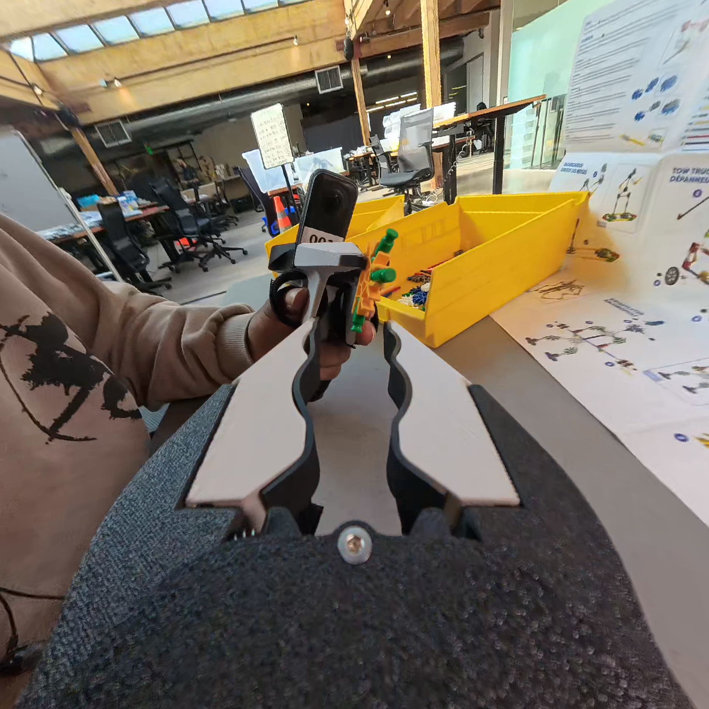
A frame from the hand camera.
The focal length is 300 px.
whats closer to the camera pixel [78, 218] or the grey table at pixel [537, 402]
The grey table at pixel [537, 402].
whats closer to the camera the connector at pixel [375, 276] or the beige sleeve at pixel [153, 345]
The connector.
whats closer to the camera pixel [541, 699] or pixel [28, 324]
Pixel [541, 699].
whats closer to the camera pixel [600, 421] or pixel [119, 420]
Pixel [600, 421].
